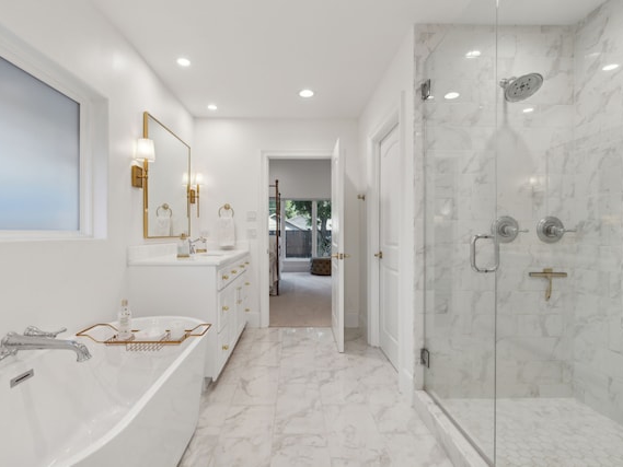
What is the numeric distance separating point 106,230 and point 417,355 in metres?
2.16

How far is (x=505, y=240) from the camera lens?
1764mm

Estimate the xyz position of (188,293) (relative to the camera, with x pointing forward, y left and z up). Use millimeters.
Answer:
(2203, 863, -422)

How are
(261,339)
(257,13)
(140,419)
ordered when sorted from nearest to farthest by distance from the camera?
(140,419) → (257,13) → (261,339)

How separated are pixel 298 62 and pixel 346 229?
74.8 inches

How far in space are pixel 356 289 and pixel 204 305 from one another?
6.76ft

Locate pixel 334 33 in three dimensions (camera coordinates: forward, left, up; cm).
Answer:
(217, -15, 137)

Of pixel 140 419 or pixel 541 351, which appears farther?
pixel 541 351

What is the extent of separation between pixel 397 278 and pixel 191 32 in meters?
2.33

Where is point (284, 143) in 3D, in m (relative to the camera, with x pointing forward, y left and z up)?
(3.77, 0.33, 1.07)

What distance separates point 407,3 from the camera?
190cm

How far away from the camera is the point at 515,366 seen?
1.80 metres

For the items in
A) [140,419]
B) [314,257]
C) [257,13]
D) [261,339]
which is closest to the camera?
[140,419]

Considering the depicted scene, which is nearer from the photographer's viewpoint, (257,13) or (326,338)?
(257,13)

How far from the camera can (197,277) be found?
7.23ft

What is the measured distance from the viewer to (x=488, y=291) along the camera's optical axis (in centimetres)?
177

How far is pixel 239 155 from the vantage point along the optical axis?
374cm

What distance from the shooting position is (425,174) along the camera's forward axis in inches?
82.8

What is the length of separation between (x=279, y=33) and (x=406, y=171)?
1.29 meters

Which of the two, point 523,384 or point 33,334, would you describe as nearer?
point 33,334

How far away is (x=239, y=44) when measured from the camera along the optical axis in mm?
2275

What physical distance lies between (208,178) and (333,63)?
1.96m

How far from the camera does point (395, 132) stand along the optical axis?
2.67 meters
